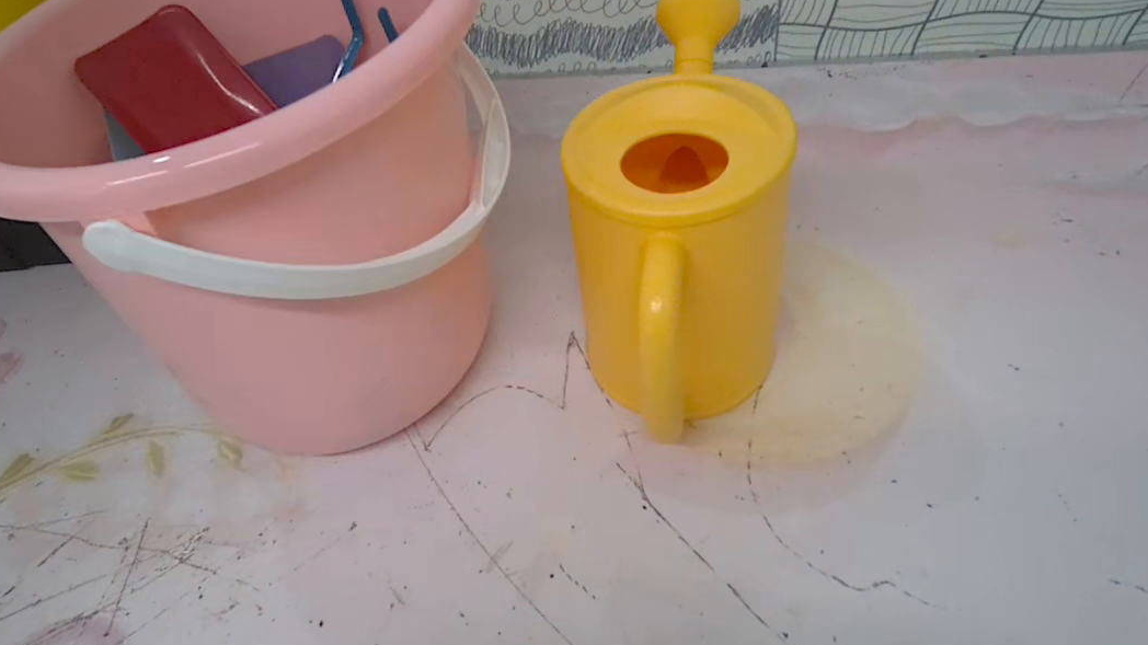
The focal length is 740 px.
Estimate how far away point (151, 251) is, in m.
0.23
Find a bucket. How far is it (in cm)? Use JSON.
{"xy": [280, 246], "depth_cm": 26.0}
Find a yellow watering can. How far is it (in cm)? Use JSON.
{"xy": [681, 150], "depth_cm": 30.4}
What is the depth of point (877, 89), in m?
0.51
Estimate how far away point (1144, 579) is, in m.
0.28
